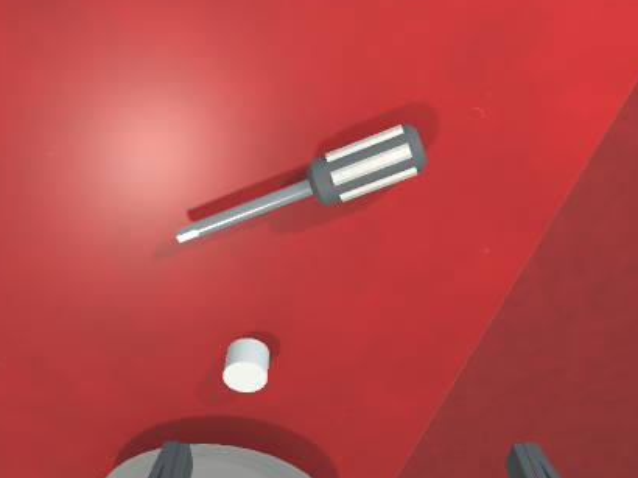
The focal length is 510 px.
the screwdriver @ x=333, y=178 compared to the cap @ x=246, y=365, nearer: screwdriver
range the screwdriver @ x=333, y=178 to the cap @ x=246, y=365 (centimeters): 11.5
camera range to the spot at pixel x=142, y=13 (centimeters): 18.6
the spot at pixel x=438, y=453 distance from viewpoint (centimeters): 174.9
